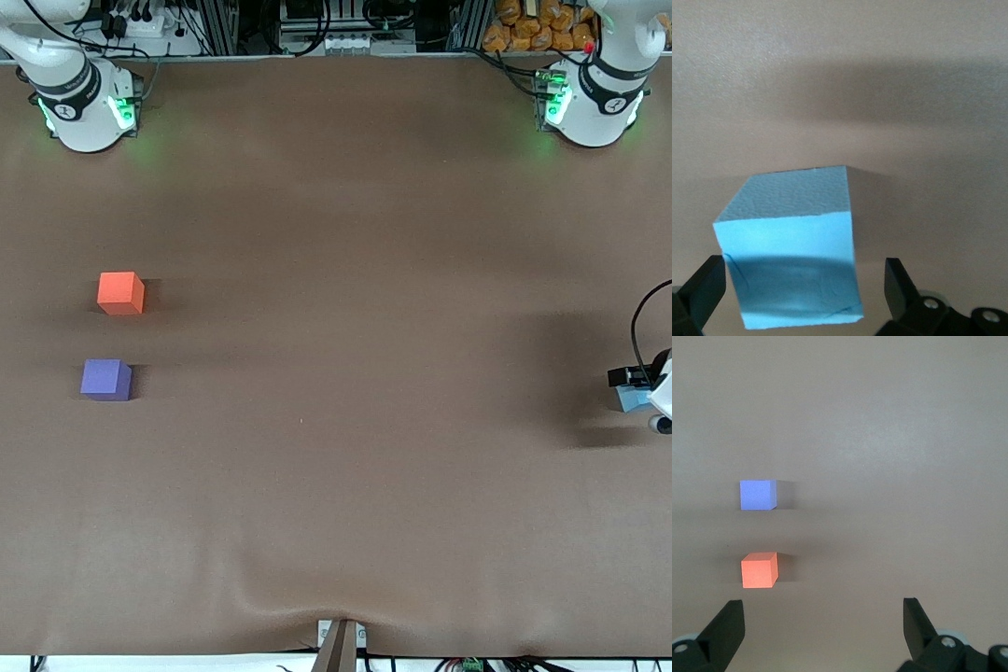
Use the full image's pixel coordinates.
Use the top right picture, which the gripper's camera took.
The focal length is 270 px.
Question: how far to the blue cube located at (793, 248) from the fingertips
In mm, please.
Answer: 62

